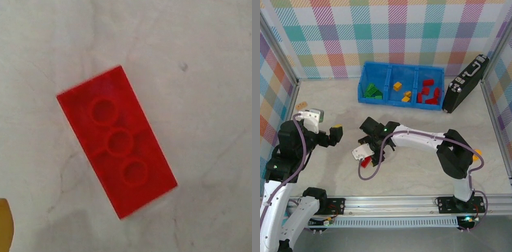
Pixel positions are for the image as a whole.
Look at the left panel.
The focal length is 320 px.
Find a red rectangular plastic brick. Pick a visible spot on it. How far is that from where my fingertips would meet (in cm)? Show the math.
Where the fingertips would meet: at (146, 216), depth ≈ 9.3 cm
Red rectangular plastic brick: at (117, 140), depth ≈ 14.3 cm
Ahead = object depth - fingertip depth = 14.3 - 9.3 = 5.0 cm
Right of the fingertips ≈ -1.2 cm
Down from the fingertips ≈ -1.5 cm
Total distance = √(ahead² + right² + down²) = √(5.0² + (-1.2)² + (-1.5)²) = 5.4 cm
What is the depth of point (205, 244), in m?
0.182
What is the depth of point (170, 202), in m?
0.176
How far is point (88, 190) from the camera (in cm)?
16.4
